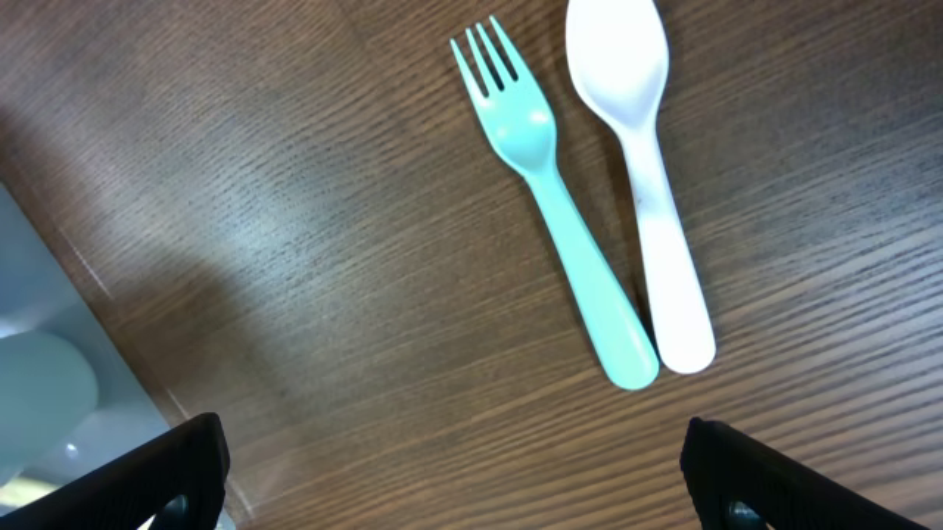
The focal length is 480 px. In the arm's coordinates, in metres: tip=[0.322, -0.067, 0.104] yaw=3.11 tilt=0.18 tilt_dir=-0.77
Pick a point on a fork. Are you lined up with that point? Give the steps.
Fork: at (512, 108)
Going straight down, the gripper lands at: (504, 263)
Gap right in the image ≈ 0.001 m
Gap up in the image ≈ 0.064 m
Image right, in the arm's axes = (cos(yaw), sin(yaw)) = (cos(3.11), sin(3.11)) = (-1.000, 0.032)
Image up, in the arm's axes = (-sin(yaw), cos(yaw)) = (-0.032, -1.000)
Move = gap right * image right + gap up * image up = 0.001 * (-1.000, 0.032) + 0.064 * (-0.032, -1.000) = (-0.003, -0.064) m
New position = tip + move = (0.322, -0.067) + (-0.003, -0.064) = (0.319, -0.131) m
Length of the move = sqrt((-0.003)^2 + (-0.064)^2) = 0.064 m
Lined up (within 0.02 m)? 0.064 >= 0.02, so no
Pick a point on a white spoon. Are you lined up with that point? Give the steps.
White spoon: at (616, 44)
Going straight down, the gripper lands at: (504, 263)
Gap right in the image ≈ 0.036 m
Gap up in the image ≈ 0.084 m
Image right, in the arm's axes = (cos(yaw), sin(yaw)) = (cos(3.11), sin(3.11)) = (-1.000, 0.032)
Image up, in the arm's axes = (-sin(yaw), cos(yaw)) = (-0.032, -1.000)
Move = gap right * image right + gap up * image up = 0.036 * (-1.000, 0.032) + 0.084 * (-0.032, -1.000) = (-0.039, -0.083) m
New position = tip + move = (0.322, -0.067) + (-0.039, -0.083) = (0.283, -0.150) m
Length of the move = sqrt((-0.039)^2 + (-0.083)^2) = 0.092 m
Lined up (within 0.02 m)? 0.092 >= 0.02, so no
